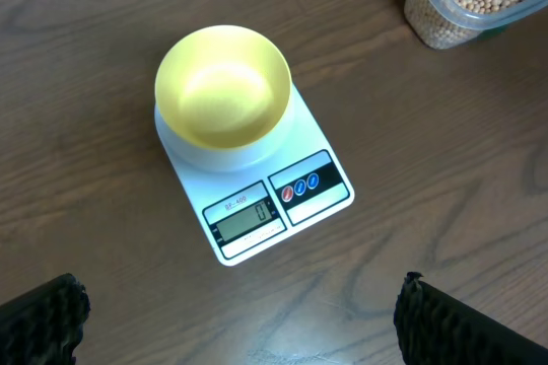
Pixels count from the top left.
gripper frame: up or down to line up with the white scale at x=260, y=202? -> The gripper should go down.
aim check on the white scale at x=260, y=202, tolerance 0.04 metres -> no
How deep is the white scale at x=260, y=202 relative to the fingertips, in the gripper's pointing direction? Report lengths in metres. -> 0.214 metres more.
